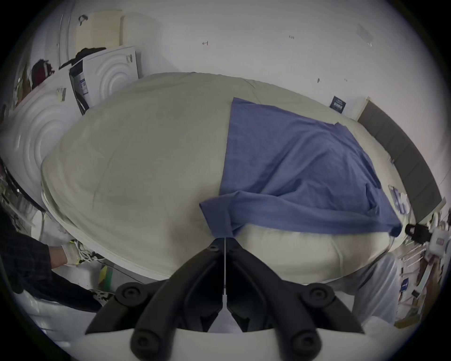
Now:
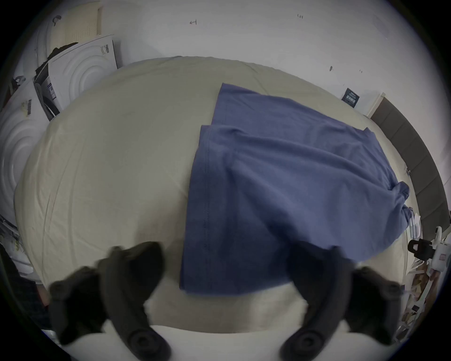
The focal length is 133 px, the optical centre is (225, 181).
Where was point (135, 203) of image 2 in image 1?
[204, 140]
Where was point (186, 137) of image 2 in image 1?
[222, 121]
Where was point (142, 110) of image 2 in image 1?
[192, 108]
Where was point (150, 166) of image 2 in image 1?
[208, 129]
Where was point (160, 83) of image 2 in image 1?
[195, 94]
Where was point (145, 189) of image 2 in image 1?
[207, 136]
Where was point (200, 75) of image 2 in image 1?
[218, 91]
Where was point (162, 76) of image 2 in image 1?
[193, 89]
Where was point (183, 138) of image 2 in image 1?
[220, 121]
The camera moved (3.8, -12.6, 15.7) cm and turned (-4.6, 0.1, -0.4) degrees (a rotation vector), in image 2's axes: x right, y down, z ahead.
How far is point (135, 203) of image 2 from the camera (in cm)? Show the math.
In image 1: (204, 140)
Lens distortion: too large to triangulate
Estimated depth ≈ 10.3 cm
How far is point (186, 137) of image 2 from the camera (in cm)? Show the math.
In image 1: (222, 121)
Lens distortion: small
Corrected for the turn = (222, 121) rotated by (4.6, -0.1, 0.4) degrees = (222, 108)
Shift in x = 222 − 186 = 36 px
Pixels from centre = 222 − 225 = -3 px
Depth = (focal length × move right − pixels from centre × move ahead) ÷ shift = (133 × 3.8 − (-3) × 15.7) ÷ 36 = (505.4 − (-47.1)) ÷ 36 = 552.5 ÷ 36 = 15.3 cm
